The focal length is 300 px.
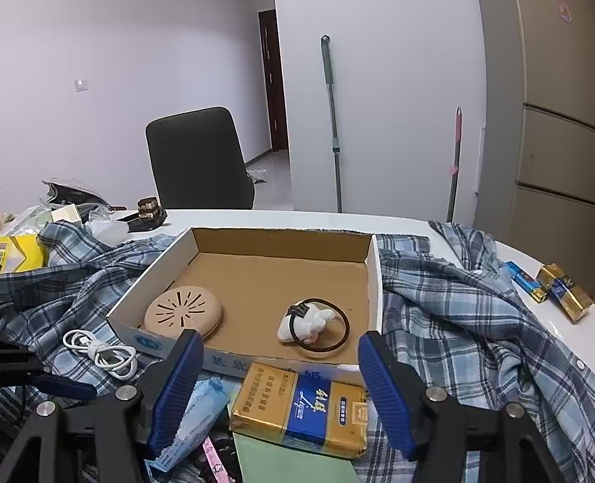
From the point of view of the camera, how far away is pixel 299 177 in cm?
148.9

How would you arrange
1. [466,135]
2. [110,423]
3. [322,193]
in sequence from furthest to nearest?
1. [322,193]
2. [466,135]
3. [110,423]

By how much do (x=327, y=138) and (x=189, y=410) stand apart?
53.26 inches

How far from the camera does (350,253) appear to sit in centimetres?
34.9

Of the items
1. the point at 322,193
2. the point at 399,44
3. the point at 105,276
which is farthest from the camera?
the point at 322,193

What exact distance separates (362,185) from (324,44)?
2.317 ft

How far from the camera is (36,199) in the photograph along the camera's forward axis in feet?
3.864

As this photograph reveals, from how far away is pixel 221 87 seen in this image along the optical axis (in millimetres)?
2811

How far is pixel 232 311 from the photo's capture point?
11.51 inches

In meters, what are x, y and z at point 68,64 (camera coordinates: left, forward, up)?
(1.381, 1.155, 1.144)

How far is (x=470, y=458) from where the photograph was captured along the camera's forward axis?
0.138m

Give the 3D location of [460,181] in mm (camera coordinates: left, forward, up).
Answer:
(-776, 1232, 294)

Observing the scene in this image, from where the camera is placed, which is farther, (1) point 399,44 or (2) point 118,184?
(2) point 118,184

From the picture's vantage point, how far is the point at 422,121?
1168mm

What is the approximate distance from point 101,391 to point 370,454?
0.763ft

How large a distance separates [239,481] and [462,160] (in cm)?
142.4

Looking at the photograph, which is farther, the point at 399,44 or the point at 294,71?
the point at 294,71

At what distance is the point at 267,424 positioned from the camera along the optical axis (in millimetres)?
149

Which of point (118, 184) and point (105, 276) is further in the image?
point (118, 184)

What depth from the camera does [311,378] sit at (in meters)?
0.193

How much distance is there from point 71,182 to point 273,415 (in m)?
0.712

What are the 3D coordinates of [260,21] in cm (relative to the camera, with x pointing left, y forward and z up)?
(45.2, 325.5, 309.2)

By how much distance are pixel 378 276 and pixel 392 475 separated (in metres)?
0.173
